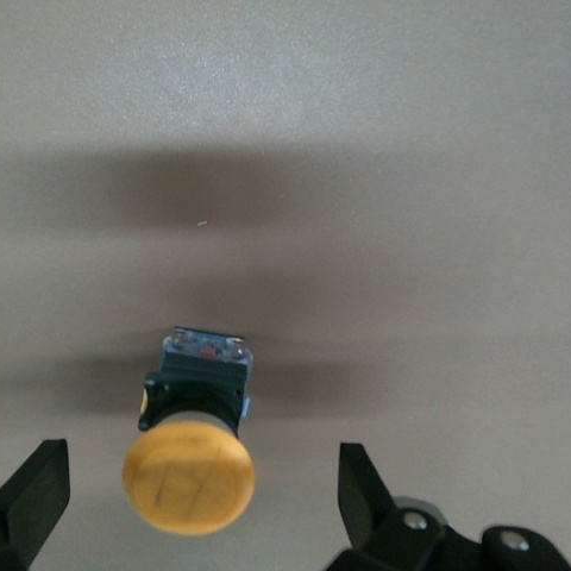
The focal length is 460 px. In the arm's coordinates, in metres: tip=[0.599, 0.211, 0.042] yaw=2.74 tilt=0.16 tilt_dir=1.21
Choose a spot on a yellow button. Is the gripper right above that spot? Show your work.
Yellow button: pixel (189, 470)
Going straight down, the gripper lands at: (208, 454)
Offset right in the image ≈ -0.003 m
Offset up in the image ≈ 0.017 m (measured in the arm's xy plane; from this camera angle, the point appears below the landing spot)
Image right, in the arm's axes = (cos(yaw), sin(yaw)) = (cos(2.74), sin(2.74)) = (-0.920, 0.391)
Image up, in the arm's axes = (-sin(yaw), cos(yaw)) = (-0.391, -0.920)
Move = offset right * image right + offset up * image up = -0.003 * (-0.920, 0.391) + 0.017 * (-0.391, -0.920) = (-0.004, -0.017) m
New position = tip + move = (0.599, 0.211) + (-0.004, -0.017) = (0.595, 0.194) m
Distance to move = sqrt((-0.004)^2 + (-0.017)^2) = 0.017 m
Lined up (within 0.02 m)? 0.017 < 0.02, so yes
